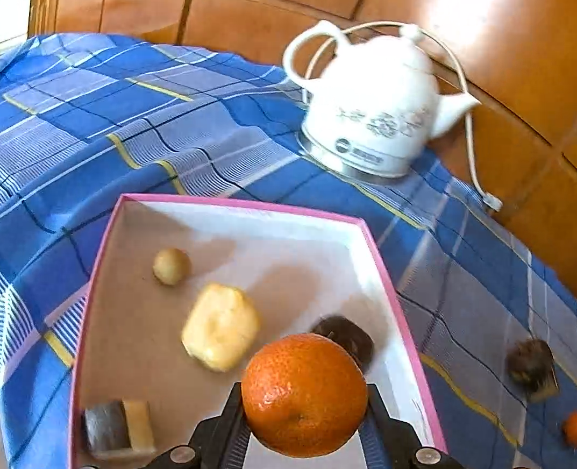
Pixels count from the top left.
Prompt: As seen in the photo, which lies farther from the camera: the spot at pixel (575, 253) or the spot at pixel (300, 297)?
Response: The spot at pixel (575, 253)

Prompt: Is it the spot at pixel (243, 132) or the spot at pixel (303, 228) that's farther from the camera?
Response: The spot at pixel (243, 132)

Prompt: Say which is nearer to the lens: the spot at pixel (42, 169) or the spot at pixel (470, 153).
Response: The spot at pixel (42, 169)

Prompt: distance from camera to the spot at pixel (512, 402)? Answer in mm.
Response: 214mm

